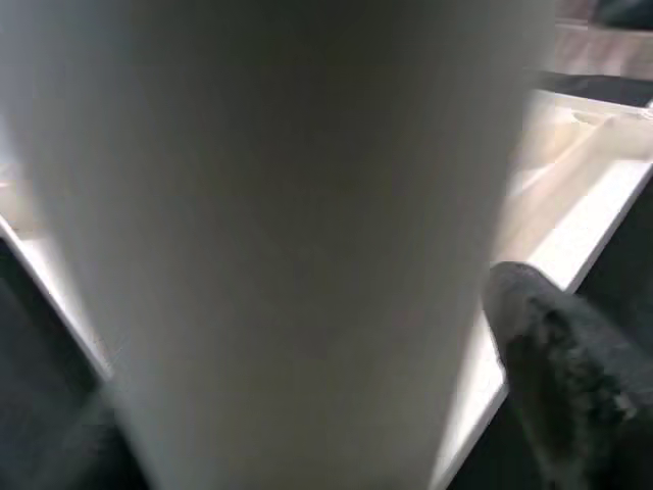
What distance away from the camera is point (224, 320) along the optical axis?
7.6 cm

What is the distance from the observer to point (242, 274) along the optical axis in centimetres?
7.2

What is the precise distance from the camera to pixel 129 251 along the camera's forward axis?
7.6 centimetres

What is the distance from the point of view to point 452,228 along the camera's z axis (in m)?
0.08

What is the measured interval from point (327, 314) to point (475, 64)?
51 mm

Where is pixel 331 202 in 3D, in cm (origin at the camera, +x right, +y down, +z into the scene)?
(0.1, -0.6, 6.9)

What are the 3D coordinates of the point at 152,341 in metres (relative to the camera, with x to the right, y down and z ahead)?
(-0.034, 0.019, 0.080)

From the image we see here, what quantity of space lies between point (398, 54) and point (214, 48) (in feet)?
0.09

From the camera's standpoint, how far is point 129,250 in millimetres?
76

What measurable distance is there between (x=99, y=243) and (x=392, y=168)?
5.8 cm

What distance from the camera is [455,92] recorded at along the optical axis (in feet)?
0.23

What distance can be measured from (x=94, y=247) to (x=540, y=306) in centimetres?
8.8

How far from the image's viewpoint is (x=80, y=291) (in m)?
0.09

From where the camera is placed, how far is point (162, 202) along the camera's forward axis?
0.07 meters

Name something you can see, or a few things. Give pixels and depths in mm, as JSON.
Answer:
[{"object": "leg", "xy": [266, 224], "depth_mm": 70}]
